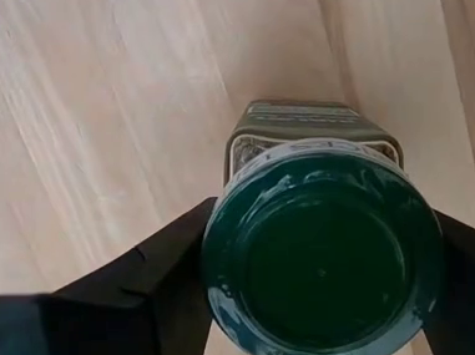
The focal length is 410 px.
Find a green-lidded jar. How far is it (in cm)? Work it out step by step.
Location: (322, 247)
Edges: (206, 233), (441, 240)
Span in pixels = sqrt((441 - 206)^2 + (240 - 233)^2) = 235 px
Actual span ≈ 4.4 cm
Depth = focal length * actual span / span in pixels = 410 * 4.4 / 235 = 7.7 cm
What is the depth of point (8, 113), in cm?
17.3
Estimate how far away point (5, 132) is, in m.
0.175
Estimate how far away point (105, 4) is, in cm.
16.3
